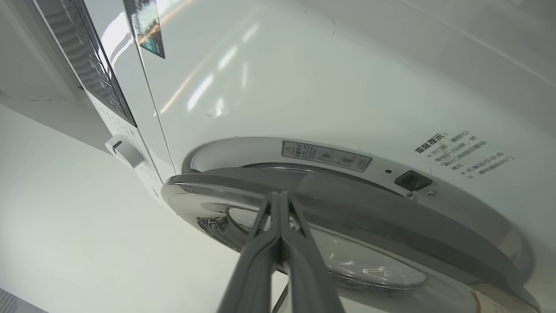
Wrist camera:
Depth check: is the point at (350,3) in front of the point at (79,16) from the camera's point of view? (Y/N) Y
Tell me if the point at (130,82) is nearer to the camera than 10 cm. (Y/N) N
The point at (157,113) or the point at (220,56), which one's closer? the point at (220,56)
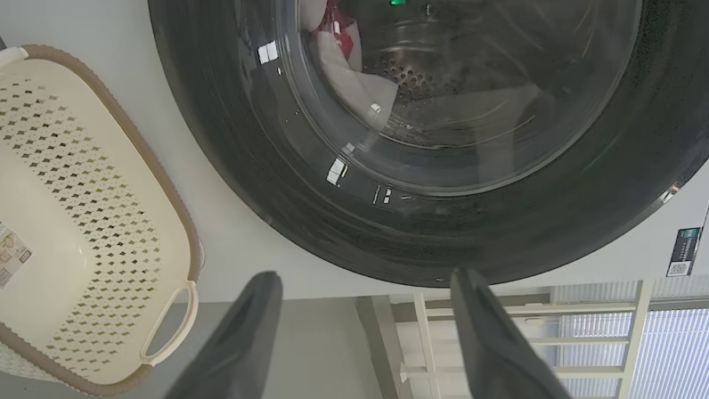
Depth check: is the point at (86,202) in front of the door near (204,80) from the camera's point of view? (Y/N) N
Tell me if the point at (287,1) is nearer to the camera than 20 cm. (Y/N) N
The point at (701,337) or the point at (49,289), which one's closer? the point at (49,289)
